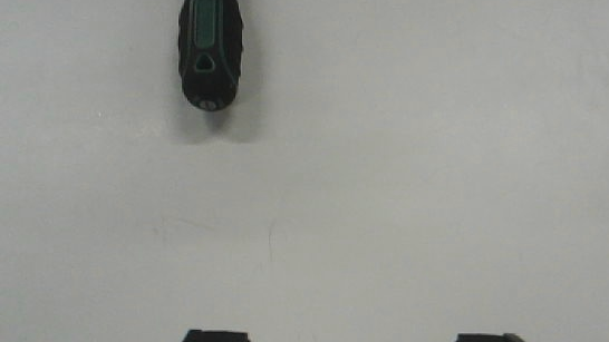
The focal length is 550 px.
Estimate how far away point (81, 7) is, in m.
0.313
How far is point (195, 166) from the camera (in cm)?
28.1
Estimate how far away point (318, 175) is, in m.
0.279
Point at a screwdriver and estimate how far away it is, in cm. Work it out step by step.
Pixel: (209, 20)
Endpoints: (179, 44), (241, 44)
Span in pixels = 241 − 179 = 62 px
Physical span ≈ 3.2 cm
Distance from the camera = focal length × physical span / span in pixels = 550 × 3.2 / 62 = 28.4 cm
